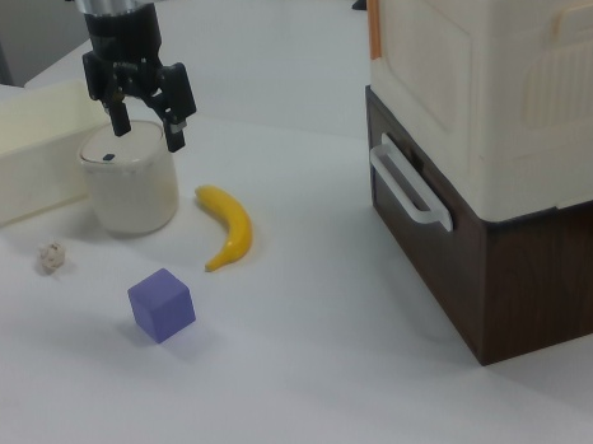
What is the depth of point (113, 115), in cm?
91.1
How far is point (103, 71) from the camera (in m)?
0.90
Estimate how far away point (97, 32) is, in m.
0.81
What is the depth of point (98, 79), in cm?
90.2
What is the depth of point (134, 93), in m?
0.86
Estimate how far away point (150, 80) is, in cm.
83.4
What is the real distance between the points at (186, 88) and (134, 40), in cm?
7.5
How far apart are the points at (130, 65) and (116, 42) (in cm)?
4.2
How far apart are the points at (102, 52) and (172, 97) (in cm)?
8.8
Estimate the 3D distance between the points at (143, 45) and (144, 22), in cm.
2.4
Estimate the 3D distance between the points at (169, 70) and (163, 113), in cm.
5.4
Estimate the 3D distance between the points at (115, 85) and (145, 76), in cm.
4.9
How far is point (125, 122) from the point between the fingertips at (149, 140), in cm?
4.5
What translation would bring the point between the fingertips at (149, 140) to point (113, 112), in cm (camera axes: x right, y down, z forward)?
-4.3, -3.3, 0.5
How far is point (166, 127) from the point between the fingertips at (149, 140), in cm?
5.8
